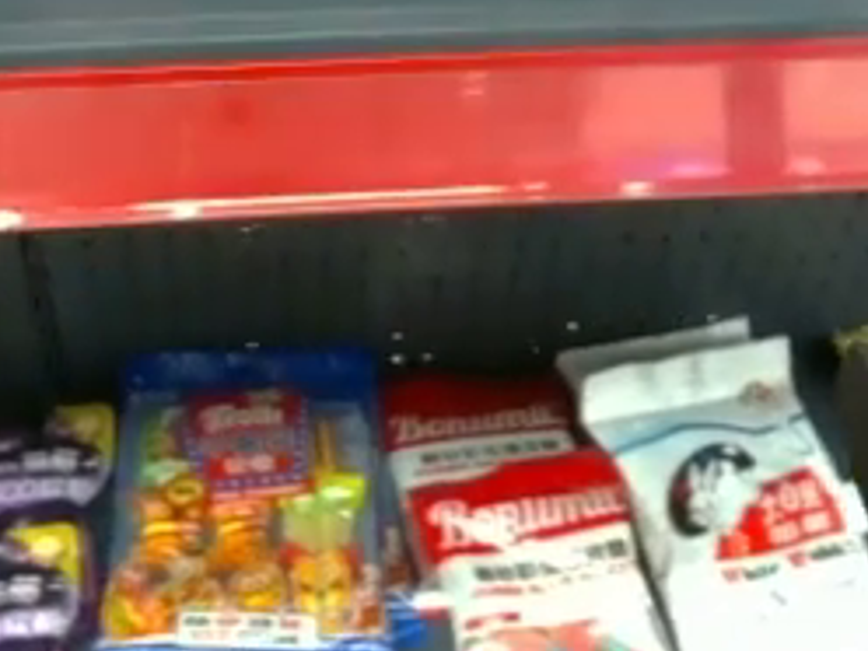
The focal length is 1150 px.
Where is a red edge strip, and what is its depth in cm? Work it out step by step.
Position in the image: (47, 148)
Opposite edges: (592, 45), (599, 196)
Apparent size = sqrt((599 - 592)**2 + (196 - 45)**2) = 151 px
Real size ~ 3.9 cm
Depth = focal length * real size / apparent size = 1150 * 3.9 / 151 = 29.7 cm
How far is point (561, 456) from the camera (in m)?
0.692
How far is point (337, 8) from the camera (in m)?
0.306
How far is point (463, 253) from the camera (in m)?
0.737
